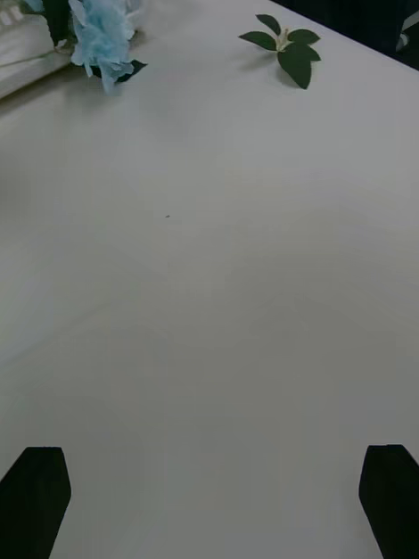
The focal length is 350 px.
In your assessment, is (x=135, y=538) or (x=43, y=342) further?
(x=43, y=342)

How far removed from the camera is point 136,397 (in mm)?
293

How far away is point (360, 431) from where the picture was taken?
25.0 cm

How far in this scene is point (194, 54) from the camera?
1.785ft

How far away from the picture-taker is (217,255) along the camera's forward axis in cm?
34.9

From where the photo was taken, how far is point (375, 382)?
0.866 ft

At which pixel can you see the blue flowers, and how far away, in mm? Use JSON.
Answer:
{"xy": [104, 33], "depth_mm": 503}

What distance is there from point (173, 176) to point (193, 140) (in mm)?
64

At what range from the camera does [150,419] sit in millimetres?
282

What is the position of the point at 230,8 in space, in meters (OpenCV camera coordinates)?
(0.036, -0.462, 0.595)

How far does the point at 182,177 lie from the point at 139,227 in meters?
0.081

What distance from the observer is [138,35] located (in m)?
0.614

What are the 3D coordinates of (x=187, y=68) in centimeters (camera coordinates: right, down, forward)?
(-3.3, -32.0, 52.9)

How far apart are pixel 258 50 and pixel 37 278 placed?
44.7 centimetres

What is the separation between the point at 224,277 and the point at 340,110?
0.260m

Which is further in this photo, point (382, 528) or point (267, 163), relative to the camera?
point (267, 163)

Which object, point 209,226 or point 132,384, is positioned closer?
point 132,384

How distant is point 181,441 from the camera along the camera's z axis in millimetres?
269
